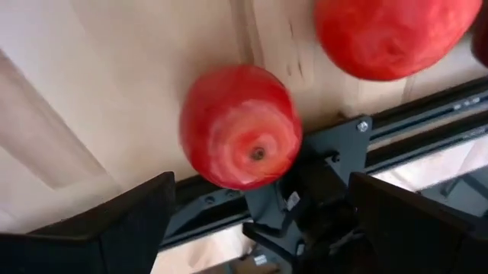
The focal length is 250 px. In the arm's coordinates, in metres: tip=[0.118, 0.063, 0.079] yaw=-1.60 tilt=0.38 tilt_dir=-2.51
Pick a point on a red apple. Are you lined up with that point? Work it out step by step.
Red apple: pixel (240, 125)
Going straight down, the gripper lands at: (252, 149)
Gap right in the picture ≈ -0.005 m
Gap up in the picture ≈ 0.012 m
Picture right, in the arm's axes = (cos(yaw), sin(yaw)) = (cos(-1.60), sin(-1.60)) = (-0.029, -1.000)
Picture up, in the arm's axes = (-sin(yaw), cos(yaw)) = (1.000, -0.029)
Move = gap right * picture right + gap up * picture up = -0.005 * (-0.029, -1.000) + 0.012 * (1.000, -0.029) = (0.012, 0.005) m
Target = tip + move = (0.118, 0.063) + (0.012, 0.005) = (0.130, 0.068) m
Length of the move = sqrt(0.012^2 + 0.005^2) = 0.013 m
Lined up (within 0.02 m)? 0.013 < 0.02, so yes
